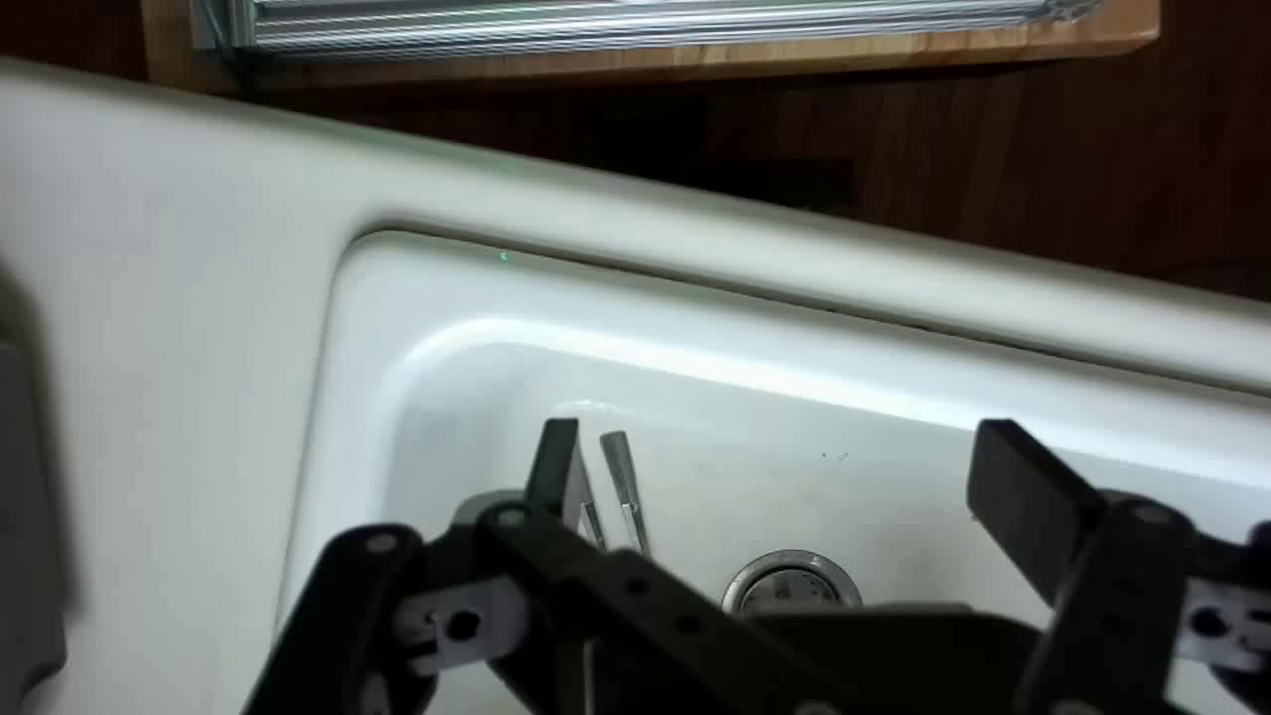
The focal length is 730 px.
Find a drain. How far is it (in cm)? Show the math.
Pixel: (793, 587)
Opposite edges: (728, 584), (849, 576)
Size in the image = √((849 - 728)² + (584 - 576)²) = 121 px
Real size ≈ 9.5 cm
Depth = focal length × real size / size in the image = 730 × 9.5 / 121 = 57.3 cm
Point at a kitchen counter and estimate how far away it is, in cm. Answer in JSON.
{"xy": [148, 298], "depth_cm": 37.9}
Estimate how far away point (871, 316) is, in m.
0.363
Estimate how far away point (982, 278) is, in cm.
35.8
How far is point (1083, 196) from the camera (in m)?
1.283
